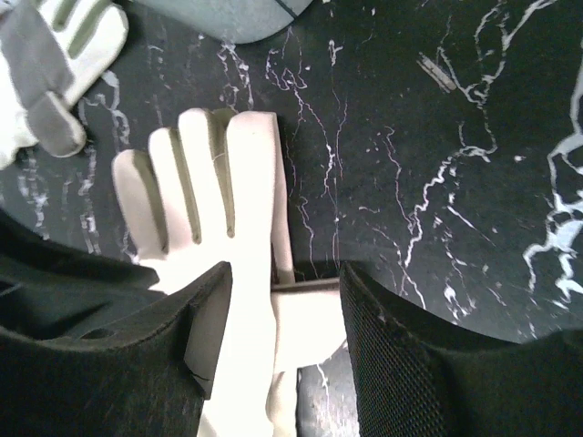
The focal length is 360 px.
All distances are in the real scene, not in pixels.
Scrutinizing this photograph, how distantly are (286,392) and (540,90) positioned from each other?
243mm

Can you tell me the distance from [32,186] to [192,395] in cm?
41.6

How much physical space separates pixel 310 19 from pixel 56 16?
0.265m

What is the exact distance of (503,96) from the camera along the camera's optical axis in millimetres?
186

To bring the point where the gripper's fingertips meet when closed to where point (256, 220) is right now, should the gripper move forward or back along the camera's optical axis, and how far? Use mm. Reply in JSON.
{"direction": "forward", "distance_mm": 86}

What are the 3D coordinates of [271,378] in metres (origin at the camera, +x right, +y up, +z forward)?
(-0.013, -0.104, 0.237)

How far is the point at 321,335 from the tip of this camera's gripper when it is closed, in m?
0.091

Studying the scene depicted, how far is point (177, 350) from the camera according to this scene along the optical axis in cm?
7.6

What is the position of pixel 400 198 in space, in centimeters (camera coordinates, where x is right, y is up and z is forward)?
(6.5, 1.5, 21.4)

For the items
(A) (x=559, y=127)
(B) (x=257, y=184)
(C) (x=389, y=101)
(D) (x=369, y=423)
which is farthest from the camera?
(B) (x=257, y=184)

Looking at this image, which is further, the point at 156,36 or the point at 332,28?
the point at 156,36

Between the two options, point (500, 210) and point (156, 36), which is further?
point (156, 36)

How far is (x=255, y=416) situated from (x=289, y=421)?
2.7 centimetres

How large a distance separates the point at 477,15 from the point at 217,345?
208mm

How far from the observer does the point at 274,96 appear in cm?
24.7

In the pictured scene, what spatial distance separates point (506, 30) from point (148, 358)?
0.220 metres

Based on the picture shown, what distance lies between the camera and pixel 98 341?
6.5 cm

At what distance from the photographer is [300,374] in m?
0.257

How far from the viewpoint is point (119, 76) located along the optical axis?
0.317 m

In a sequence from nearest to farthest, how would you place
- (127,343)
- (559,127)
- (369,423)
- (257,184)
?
(127,343) < (369,423) < (559,127) < (257,184)

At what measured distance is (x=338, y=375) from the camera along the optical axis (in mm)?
243

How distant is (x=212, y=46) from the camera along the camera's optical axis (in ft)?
0.879

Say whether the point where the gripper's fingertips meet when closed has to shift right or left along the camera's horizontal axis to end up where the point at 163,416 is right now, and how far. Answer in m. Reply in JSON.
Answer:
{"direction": "left", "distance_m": 0.023}

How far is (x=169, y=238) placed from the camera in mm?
287

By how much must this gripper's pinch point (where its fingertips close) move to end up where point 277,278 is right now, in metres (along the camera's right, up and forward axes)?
(-0.008, -0.019, 0.102)

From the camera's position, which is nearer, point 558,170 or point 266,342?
point 558,170

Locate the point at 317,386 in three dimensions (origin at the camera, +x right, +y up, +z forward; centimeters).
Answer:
(1.8, -11.6, 25.1)
